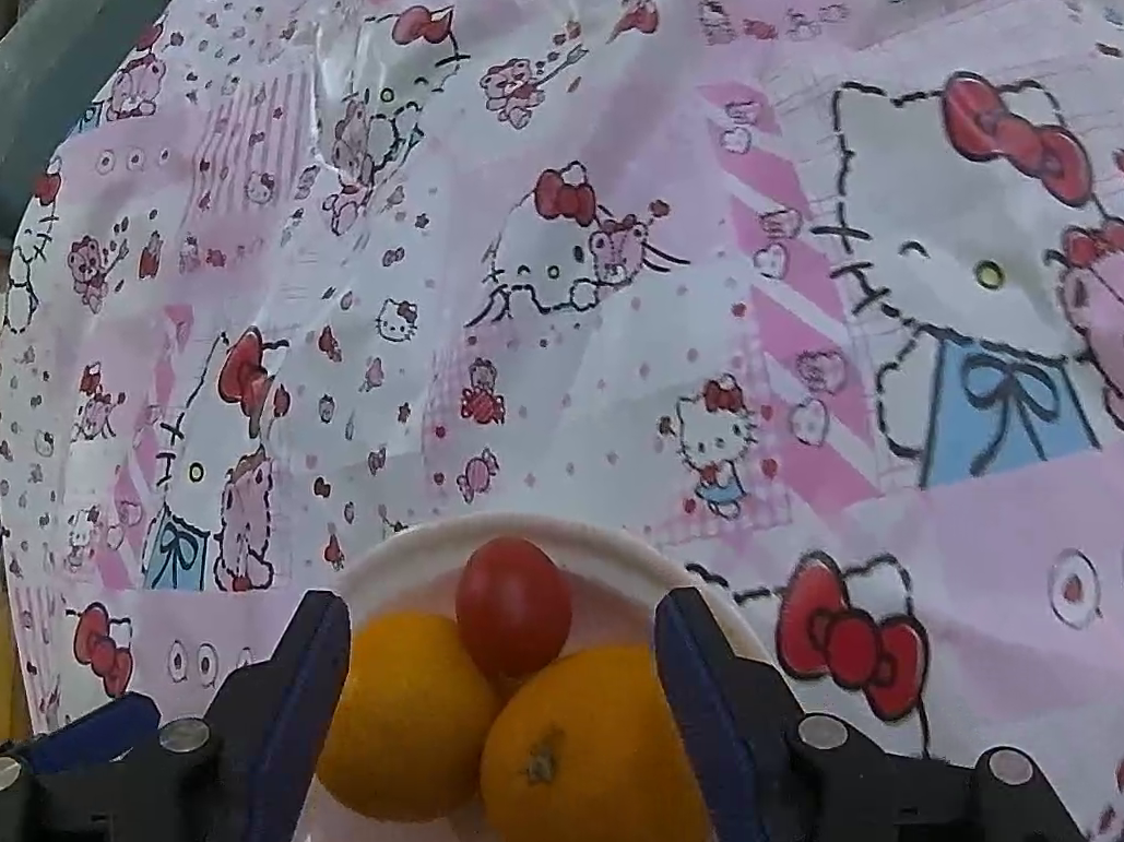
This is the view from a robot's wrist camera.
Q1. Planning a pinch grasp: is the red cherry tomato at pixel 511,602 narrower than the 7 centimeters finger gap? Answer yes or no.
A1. Yes.

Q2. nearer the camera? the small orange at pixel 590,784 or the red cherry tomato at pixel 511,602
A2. The small orange.

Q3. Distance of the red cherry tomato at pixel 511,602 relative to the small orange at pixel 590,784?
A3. Estimated: 5.3 centimeters.

